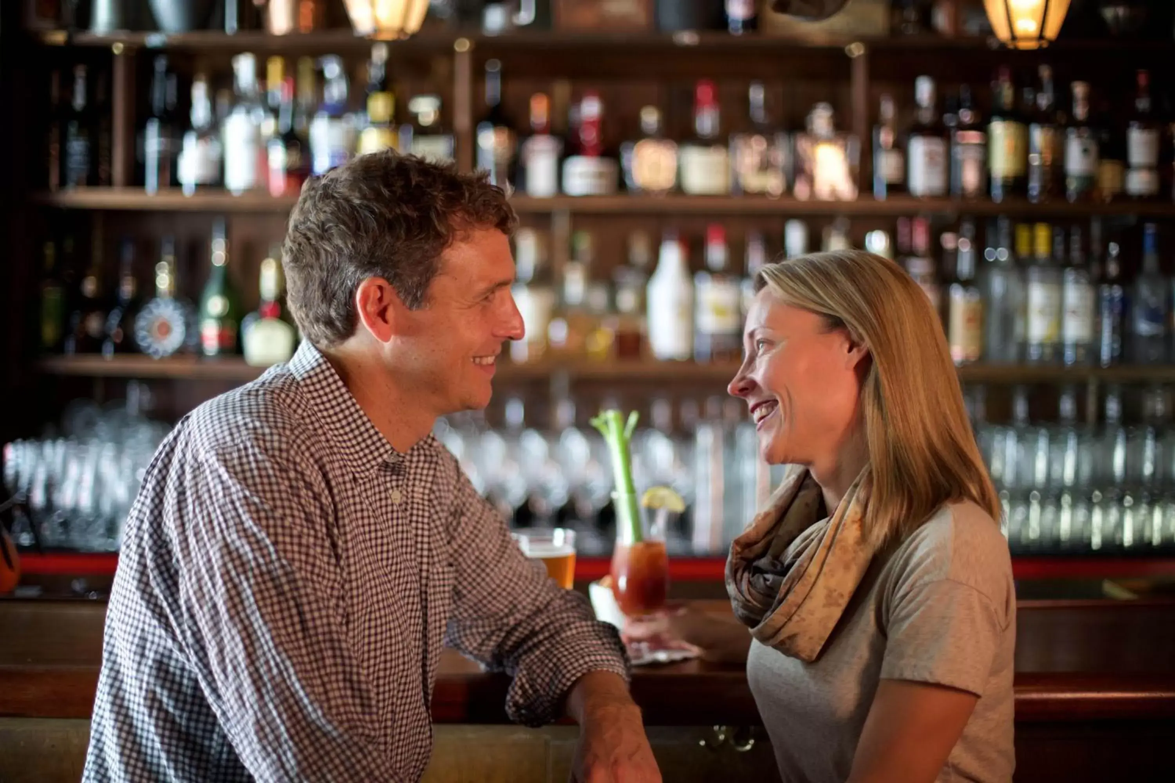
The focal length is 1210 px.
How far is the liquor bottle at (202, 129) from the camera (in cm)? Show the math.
Edges: (198, 73), (198, 187)
Real size ~ 30.7 cm
Apparent size = 187 - 73 = 114 px
Distance = focal length * real size / apparent size = 1210 * 30.7 / 114 = 325.9 cm
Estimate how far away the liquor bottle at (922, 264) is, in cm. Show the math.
Edges: (923, 217), (938, 312)
Real size ~ 26.5 cm
Apparent size = sqrt((938 - 923)**2 + (312 - 217)**2) = 96 px
Distance = focal length * real size / apparent size = 1210 * 26.5 / 96 = 334.0 cm
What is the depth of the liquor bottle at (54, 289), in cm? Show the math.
Edges: (52, 240), (52, 352)
Real size ~ 31.4 cm
Apparent size = 352 - 240 = 112 px
Distance = focal length * real size / apparent size = 1210 * 31.4 / 112 = 339.2 cm
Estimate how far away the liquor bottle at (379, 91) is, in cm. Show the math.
Edges: (378, 41), (378, 151)
Real size ~ 29.4 cm
Apparent size = 151 - 41 = 110 px
Distance = focal length * real size / apparent size = 1210 * 29.4 / 110 = 323.4 cm
